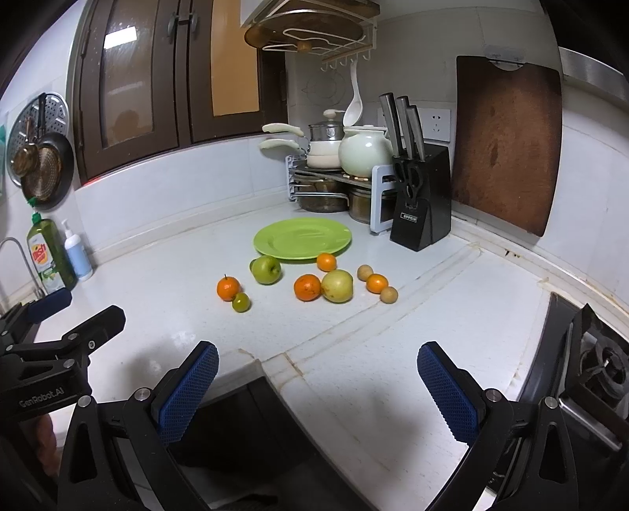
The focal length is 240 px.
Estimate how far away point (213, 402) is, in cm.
27.3
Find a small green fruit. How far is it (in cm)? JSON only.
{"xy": [241, 302], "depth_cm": 35.3}
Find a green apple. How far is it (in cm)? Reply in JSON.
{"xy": [265, 269], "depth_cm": 40.0}
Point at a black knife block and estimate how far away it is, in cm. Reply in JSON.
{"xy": [420, 204], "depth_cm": 46.5}
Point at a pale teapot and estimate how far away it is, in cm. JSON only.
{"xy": [364, 155], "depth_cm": 50.9}
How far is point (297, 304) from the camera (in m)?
0.374
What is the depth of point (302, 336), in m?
0.318
